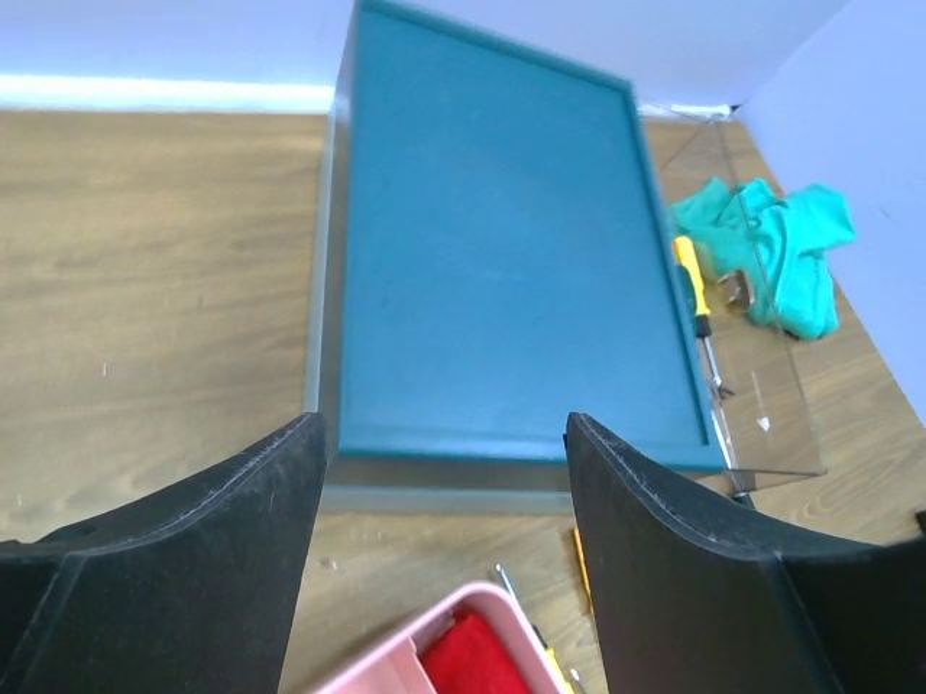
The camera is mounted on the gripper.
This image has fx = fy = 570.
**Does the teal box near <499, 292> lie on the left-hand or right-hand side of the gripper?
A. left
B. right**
B.

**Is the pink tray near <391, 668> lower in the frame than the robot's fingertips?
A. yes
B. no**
A.

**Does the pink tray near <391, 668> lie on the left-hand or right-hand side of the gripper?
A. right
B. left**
B.

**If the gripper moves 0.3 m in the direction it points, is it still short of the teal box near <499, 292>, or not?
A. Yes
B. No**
B.

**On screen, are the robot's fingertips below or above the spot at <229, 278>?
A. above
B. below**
B.

